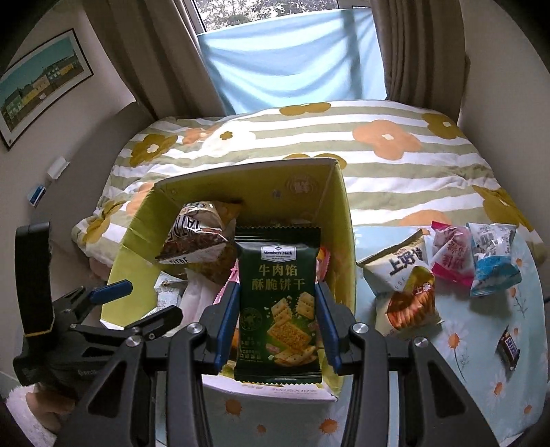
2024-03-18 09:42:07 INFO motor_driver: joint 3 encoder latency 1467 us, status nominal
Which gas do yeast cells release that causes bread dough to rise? Yeast cells release carbon dioxide, which causes the dough to rise.
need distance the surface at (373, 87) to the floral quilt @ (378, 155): 78.5 centimetres.
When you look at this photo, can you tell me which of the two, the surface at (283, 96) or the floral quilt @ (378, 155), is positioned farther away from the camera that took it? The surface at (283, 96).
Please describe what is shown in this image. In a room with a floral, striped bed cover and a curtained window, a black gripper holds a dark green snack packet over a box containing other packages, while more packages lie on a light blue cloth to the right.
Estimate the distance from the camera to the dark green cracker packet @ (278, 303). 11.5 centimetres.
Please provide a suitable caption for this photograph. A black gripper holds a dark green snack packet above an open box.
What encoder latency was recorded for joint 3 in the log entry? 1467 us
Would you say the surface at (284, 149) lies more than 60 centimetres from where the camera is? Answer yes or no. Yes.
